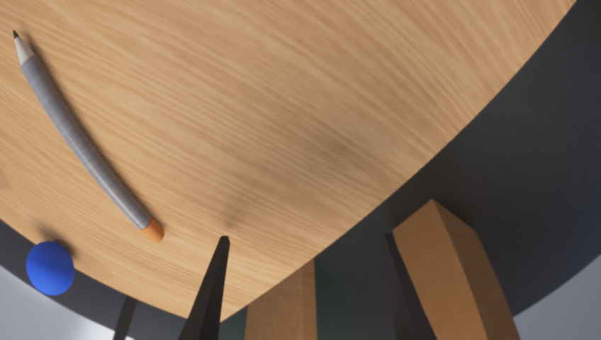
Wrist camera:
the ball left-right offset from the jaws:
left by 0.181 metres
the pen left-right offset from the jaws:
left by 0.098 metres
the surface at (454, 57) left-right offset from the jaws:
right by 0.052 metres
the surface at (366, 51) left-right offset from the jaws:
right by 0.019 metres
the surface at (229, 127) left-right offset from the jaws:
left by 0.029 metres
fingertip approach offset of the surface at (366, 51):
0.007 metres
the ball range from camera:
0.134 metres
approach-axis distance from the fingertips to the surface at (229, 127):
0.006 metres
